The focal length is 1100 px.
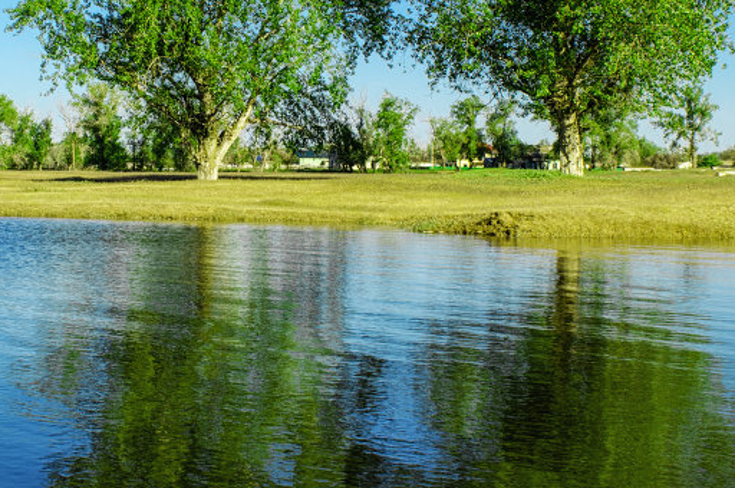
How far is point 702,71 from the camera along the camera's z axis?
57.6 meters

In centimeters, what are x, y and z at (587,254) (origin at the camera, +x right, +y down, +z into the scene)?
(583, 25, 3112)

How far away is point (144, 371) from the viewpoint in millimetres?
13373

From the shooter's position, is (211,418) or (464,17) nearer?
(211,418)

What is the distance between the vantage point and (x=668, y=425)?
11.7m

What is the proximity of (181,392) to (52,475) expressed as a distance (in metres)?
3.35

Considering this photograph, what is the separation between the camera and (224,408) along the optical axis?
38.0ft

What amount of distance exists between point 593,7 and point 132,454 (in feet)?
167

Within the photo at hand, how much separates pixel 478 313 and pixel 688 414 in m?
7.17

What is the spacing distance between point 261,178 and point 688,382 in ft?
192

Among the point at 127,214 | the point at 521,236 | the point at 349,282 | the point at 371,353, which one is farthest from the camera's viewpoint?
the point at 127,214

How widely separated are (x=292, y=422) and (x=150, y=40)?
48.6 metres

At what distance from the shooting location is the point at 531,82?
205 feet

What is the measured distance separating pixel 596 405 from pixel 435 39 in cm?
5233

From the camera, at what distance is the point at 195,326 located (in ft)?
55.4

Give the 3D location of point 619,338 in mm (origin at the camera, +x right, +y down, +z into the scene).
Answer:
(3612, 1349, 17010)

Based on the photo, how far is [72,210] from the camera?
4559 cm

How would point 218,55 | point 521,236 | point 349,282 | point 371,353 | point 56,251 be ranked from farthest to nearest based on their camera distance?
point 218,55 → point 521,236 → point 56,251 → point 349,282 → point 371,353

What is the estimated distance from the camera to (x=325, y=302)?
794 inches

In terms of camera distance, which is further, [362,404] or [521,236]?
[521,236]

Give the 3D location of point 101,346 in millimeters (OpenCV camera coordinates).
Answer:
(-3676, 1426, 14969)

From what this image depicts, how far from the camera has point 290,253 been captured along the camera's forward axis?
2974 centimetres

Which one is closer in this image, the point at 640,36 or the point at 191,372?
the point at 191,372
